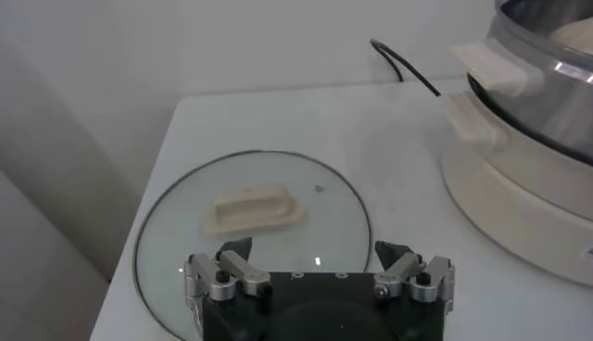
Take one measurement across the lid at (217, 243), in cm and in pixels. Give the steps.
Physical size ≈ 27.7 cm
Edge pixels: (134, 278), (353, 189)
Size in the image = √((353 − 134)² + (278 − 189)²) = 236 px
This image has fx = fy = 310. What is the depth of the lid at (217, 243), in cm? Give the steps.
Distance = focal length × physical size / size in the image = 310 × 27.7 / 236 = 36.4 cm
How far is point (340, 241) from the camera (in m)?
0.35
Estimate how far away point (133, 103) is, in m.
0.60
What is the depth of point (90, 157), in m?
0.67
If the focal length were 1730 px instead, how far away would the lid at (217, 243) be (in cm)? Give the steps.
Distance = focal length × physical size / size in the image = 1730 × 27.7 / 236 = 203.1 cm
